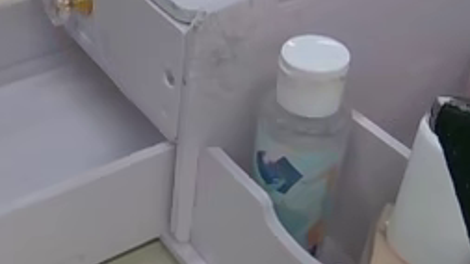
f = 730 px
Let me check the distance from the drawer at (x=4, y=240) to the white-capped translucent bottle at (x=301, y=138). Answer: Roughly 112 mm
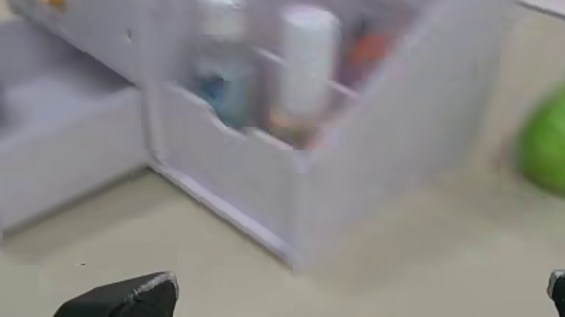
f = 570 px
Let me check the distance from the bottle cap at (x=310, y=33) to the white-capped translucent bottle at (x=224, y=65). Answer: Roughly 62 mm
